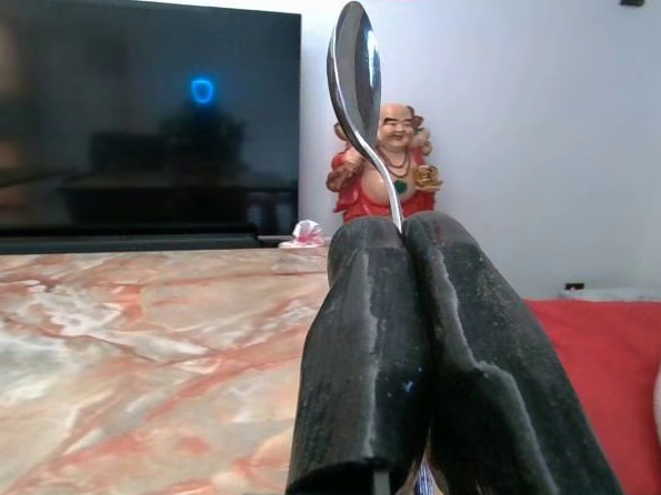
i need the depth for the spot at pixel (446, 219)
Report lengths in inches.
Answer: 3.5 inches or so.
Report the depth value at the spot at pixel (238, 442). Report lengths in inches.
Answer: I'd estimate 14.2 inches.
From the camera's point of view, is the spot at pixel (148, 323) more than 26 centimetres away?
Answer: Yes
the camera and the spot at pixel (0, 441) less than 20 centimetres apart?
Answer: No
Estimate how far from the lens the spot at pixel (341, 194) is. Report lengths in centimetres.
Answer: Somewhere near 132.6 centimetres.
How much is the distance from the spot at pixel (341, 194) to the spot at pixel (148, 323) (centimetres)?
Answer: About 84.9 centimetres.
